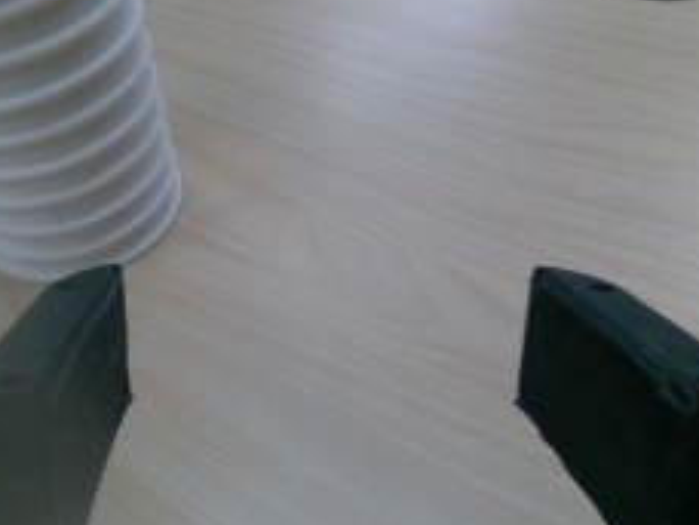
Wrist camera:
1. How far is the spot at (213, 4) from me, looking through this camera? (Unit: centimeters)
39.1 cm
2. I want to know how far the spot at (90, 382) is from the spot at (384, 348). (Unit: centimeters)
15.0 cm
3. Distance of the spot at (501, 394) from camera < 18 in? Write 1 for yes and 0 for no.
1
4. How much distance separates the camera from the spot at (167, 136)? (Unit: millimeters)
254 mm
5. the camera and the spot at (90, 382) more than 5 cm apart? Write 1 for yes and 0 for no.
1
